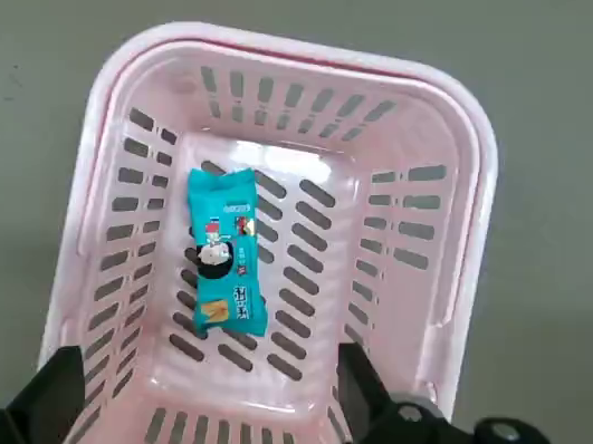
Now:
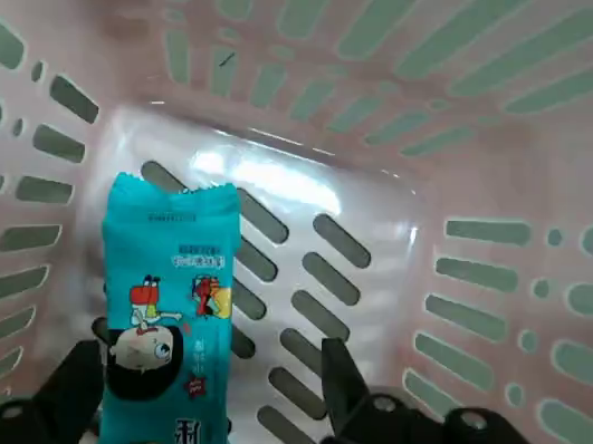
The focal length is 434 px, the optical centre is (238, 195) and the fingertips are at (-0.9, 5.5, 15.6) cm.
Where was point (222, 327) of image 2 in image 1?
[251, 240]
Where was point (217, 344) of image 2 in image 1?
[250, 249]
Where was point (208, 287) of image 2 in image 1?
[242, 221]
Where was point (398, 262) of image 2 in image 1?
[350, 201]
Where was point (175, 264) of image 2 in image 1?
[225, 211]
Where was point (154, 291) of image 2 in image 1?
[216, 225]
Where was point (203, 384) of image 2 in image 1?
[245, 269]
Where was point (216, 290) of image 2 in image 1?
[246, 222]
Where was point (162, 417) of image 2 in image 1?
[227, 286]
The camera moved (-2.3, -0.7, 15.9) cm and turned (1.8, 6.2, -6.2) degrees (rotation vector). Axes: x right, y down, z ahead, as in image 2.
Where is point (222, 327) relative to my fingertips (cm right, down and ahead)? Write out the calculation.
Same point in image 1: (251, 240)
Lens distortion: small
With the camera's turn undone = (251, 240) rotated by (-1.8, -6.2, 6.2) degrees = (198, 253)
Parallax in y = 253 - 327 = -74 px
Pixels from centre = 253 - 195 = 58 px
Depth = (focal length * move down - pixels from centre * move ahead) / parallax = (434 * (-0.7) - 58 * 15.9) / (-74) = (-303.8 - 922.2) / (-74) = -1226 / (-74) = 16.6 cm
Right of the camera = (x - centre x) * depth / focal length = (222 - 238) * 16.6 / 434 = -0.6 cm
Down from the camera = (y - centre y) * depth / focal length = (327 - 195) * 16.6 / 434 = 5.0 cm
From the fingertips = (right, down, depth) - fingertips = (-0.6, 5.0, 16.6) - (-0.9, 5.5, 15.6) = (0.3, -0.5, 1.0) cm
Between the fingers? maybe
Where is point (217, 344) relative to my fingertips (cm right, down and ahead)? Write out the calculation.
Same point in image 1: (250, 249)
Lens distortion: small
With the camera's turn undone = (250, 249) rotated by (-1.8, -6.2, 6.2) degrees = (196, 262)
Parallax in y = 262 - 344 = -82 px
Pixels from centre = 262 - 195 = 67 px
Depth = (focal length * move down - pixels from centre * move ahead) / parallax = (434 * (-0.7) - 67 * 15.9) / (-82) = (-303.8 - 1065.3) / (-82) = -1369.1 / (-82) = 16.7 cm
Right of the camera = (x - centre x) * depth / focal length = (217 - 238) * 16.7 / 434 = -0.8 cm
Down from the camera = (y - centre y) * depth / focal length = (344 - 195) * 16.7 / 434 = 5.7 cm
From the fingertips = (right, down, depth) - fingertips = (-0.8, 5.7, 16.7) - (-0.9, 5.5, 15.6) = (0.1, 0.2, 1.1) cm
Between the fingers? maybe
